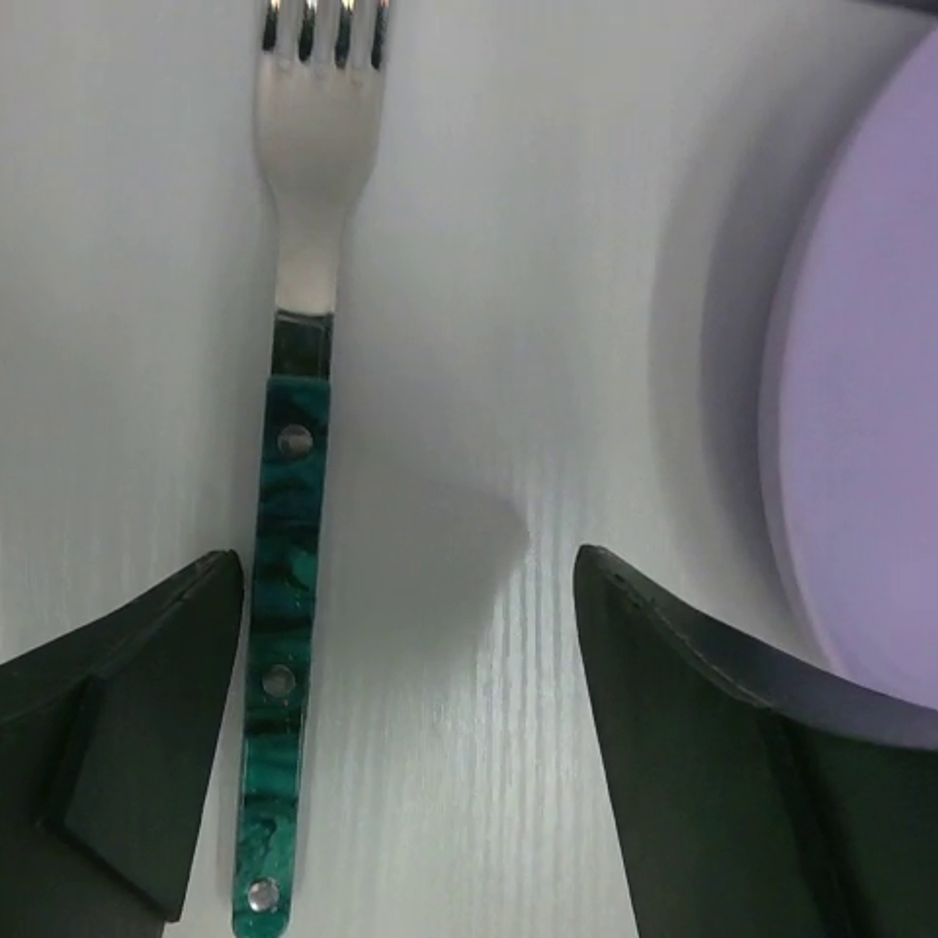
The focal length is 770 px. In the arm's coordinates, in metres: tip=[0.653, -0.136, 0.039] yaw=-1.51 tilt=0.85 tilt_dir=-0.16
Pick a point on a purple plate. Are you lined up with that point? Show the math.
Purple plate: at (890, 350)
Spot straight below the gripper: (392, 560)
Error right in the image ≈ 0.116 m
Error up in the image ≈ 0.045 m
Image right, in the arm's axes = (cos(yaw), sin(yaw)) = (cos(-1.51), sin(-1.51)) = (0.061, -0.998)
Image up, in the arm's axes = (-sin(yaw), cos(yaw)) = (0.998, 0.061)
Move = error right × image right + error up × image up = 0.116 × (0.061, -0.998) + 0.045 × (0.998, 0.061) = (0.052, -0.113) m
Target = tip + move = (0.653, -0.136) + (0.052, -0.113) = (0.705, -0.249) m
Distance to move = √(0.052² + (-0.113)²) = 0.124 m
Lined up (within 0.02 m)? 0.124 ≥ 0.02, so no
